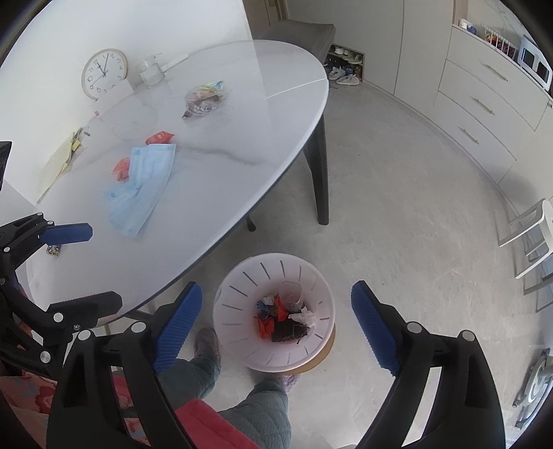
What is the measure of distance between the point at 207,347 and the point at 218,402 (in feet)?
0.99

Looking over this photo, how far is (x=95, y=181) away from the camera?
1.183 feet

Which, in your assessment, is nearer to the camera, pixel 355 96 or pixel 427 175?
pixel 427 175

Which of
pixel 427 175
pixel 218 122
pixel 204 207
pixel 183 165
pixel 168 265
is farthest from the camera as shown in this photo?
pixel 427 175

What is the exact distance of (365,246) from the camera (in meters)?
0.96

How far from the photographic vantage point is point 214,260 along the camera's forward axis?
103.2cm

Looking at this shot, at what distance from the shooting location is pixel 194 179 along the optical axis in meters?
0.29

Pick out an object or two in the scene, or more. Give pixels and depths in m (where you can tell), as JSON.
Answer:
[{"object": "table", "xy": [242, 138], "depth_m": 0.311}, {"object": "round wall clock", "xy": [104, 73]}]

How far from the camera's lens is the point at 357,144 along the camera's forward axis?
1.26 meters

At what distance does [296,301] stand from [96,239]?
0.52m

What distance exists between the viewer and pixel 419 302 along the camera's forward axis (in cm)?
78.8

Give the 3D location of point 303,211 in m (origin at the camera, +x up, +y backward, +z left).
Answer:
(0.084, -1.087, -0.144)

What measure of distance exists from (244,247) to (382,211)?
74.3 cm

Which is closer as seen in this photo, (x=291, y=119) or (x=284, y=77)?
(x=291, y=119)

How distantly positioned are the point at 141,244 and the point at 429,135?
1.85m

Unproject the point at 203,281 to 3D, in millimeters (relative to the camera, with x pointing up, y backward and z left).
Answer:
(-268, -992, 362)

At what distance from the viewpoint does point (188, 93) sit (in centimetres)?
44.7

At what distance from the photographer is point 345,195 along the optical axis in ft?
3.61
